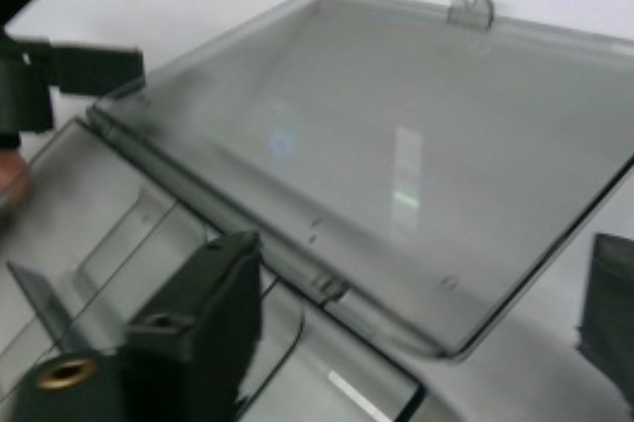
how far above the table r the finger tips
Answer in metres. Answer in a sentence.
I'd estimate 0.040m.
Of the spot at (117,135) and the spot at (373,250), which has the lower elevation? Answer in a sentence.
The spot at (373,250) is lower.
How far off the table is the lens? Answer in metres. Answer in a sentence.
It's 0.133m up.
